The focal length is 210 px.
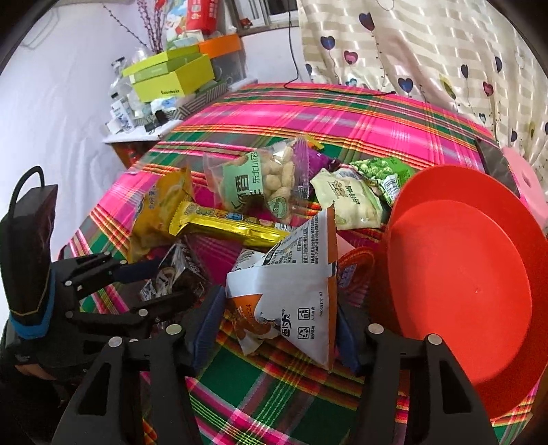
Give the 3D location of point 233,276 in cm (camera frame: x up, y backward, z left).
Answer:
(-2.6, -12.2, 2.4)

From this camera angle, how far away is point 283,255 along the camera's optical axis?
0.116m

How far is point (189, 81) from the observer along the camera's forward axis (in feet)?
1.504

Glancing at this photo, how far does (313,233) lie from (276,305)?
0.144ft

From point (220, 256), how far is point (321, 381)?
0.139m

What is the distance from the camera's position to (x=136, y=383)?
53mm

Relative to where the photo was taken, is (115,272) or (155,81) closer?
(115,272)

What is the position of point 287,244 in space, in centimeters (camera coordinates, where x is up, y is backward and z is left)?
(-0.7, -12.1, -0.8)

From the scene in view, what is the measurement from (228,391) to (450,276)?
20.0 centimetres

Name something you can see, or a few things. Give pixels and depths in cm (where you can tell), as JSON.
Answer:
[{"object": "green label", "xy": [260, 181], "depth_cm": 16.1}, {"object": "pink-and-green cloth", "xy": [274, 387], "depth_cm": 11.9}, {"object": "long gold foil bar wrapper", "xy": [226, 222], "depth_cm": 16.4}, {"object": "crinkled white-and-orange foil pouch", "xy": [295, 291], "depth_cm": 10.1}, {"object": "red plastic bowl", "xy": [480, 274]}]

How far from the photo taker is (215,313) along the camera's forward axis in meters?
0.094

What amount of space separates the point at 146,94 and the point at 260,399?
32.58 inches

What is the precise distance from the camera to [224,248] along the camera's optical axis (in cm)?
19.7

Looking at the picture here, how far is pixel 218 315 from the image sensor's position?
0.322 ft

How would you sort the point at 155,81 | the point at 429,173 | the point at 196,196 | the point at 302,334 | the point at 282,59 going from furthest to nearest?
1. the point at 282,59
2. the point at 155,81
3. the point at 196,196
4. the point at 429,173
5. the point at 302,334

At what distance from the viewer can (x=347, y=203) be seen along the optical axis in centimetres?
17.2

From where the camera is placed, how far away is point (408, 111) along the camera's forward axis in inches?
12.81

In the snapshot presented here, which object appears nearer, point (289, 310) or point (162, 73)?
point (289, 310)
